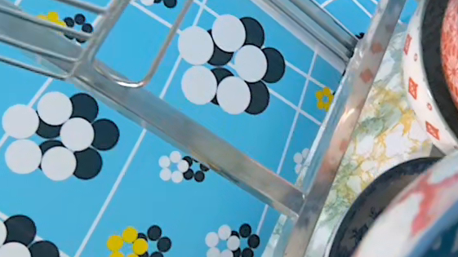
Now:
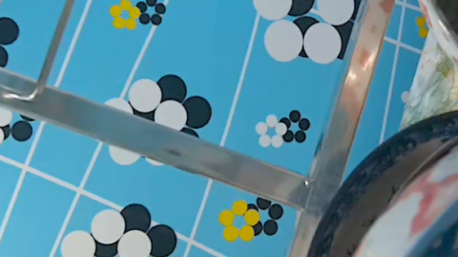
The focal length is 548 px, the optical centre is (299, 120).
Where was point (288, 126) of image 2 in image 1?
[191, 163]
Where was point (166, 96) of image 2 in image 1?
[75, 113]
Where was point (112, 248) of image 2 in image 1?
out of view
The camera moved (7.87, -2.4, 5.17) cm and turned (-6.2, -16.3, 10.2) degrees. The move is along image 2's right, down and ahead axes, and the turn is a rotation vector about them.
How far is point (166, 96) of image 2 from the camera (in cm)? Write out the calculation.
Same point in image 1: (75, 113)
Lens distortion: small
Without the rotation = (75, 113) rotated by (6.2, 16.3, -10.2) degrees = (238, 80)
Parallax in x = 238 - 166 = 72 px
Pixels from centre = 238 - 299 = -61 px
Depth = (focal length * move right - pixels from centre * move ahead) / parallax = (548 * 7.87 - (-61) * 5.17) / 72 = (4312.76 - (-315.37)) / 72 = 4628.13 / 72 = 64.3 cm
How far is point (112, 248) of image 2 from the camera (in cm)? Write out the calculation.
Same point in image 1: out of view, so can't triangulate
Depth ≈ 61.7 cm
